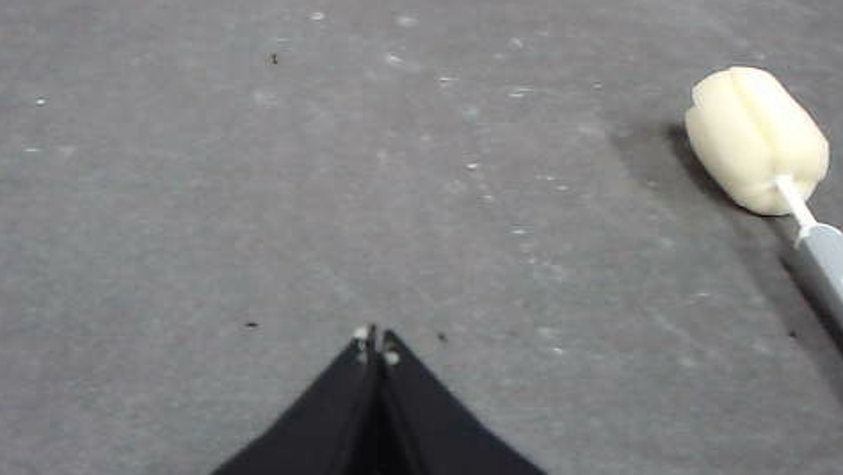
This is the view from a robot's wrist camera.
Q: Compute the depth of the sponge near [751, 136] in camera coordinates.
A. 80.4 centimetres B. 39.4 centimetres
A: B
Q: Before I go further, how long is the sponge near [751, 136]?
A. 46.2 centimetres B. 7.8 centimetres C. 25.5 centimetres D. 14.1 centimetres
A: B
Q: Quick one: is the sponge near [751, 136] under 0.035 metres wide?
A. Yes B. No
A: B
